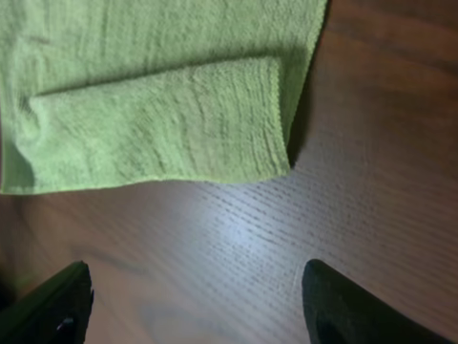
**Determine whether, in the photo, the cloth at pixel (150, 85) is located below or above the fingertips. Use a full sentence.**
The cloth at pixel (150, 85) appears above the fingertips in the photo.

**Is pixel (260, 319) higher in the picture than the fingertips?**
No.

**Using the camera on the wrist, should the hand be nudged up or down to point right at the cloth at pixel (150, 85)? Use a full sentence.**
For pointing at the cloth at pixel (150, 85), the required shift in the wrist image is up.

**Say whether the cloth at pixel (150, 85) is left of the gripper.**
yes

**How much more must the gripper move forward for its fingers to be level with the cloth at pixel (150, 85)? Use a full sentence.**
Depth-wise, along the approach, the cloth at pixel (150, 85) lies in front of the fingers by 124 mm.

